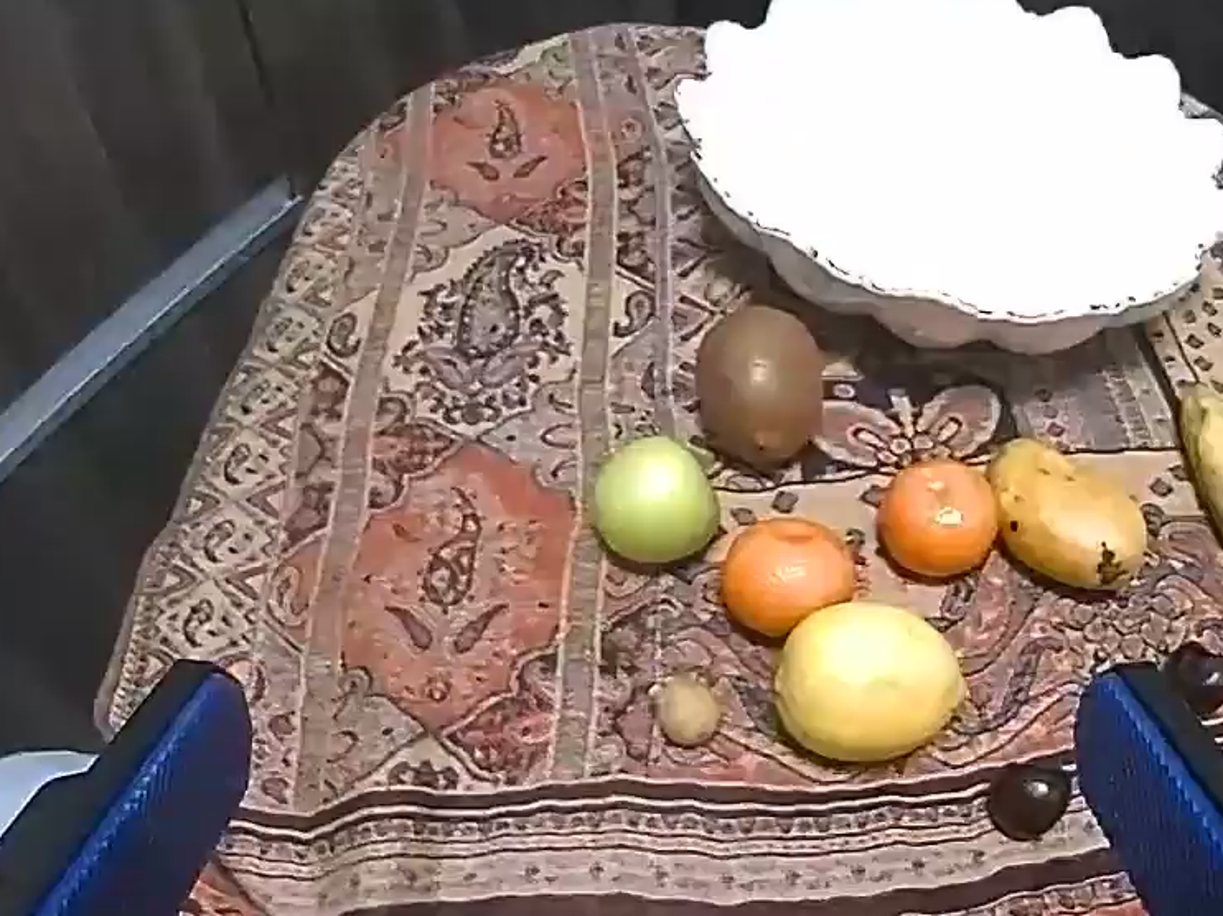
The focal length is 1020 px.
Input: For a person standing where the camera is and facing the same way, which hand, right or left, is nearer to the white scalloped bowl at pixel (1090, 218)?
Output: right
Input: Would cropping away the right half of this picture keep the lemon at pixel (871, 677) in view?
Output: no
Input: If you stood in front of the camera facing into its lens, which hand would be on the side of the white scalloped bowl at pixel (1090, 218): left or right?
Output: left
